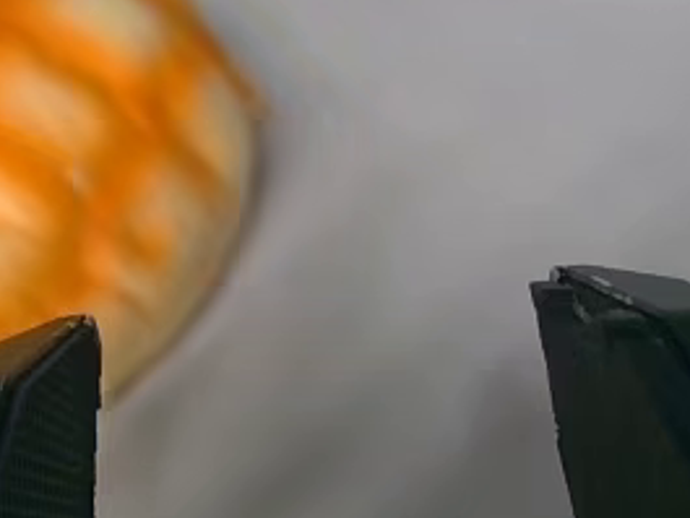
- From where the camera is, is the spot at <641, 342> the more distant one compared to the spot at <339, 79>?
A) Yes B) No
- B
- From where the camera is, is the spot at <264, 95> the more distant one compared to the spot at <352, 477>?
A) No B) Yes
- B
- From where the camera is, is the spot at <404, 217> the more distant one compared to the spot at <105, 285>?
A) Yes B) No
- A
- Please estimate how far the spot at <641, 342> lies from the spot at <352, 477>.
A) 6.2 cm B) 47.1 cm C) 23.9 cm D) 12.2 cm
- A
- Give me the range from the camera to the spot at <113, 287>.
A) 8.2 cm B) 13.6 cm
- B
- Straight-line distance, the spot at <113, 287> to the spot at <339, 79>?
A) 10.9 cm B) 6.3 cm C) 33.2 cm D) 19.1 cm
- B
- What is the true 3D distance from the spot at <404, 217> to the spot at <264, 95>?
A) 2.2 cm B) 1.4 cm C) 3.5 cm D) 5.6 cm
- C
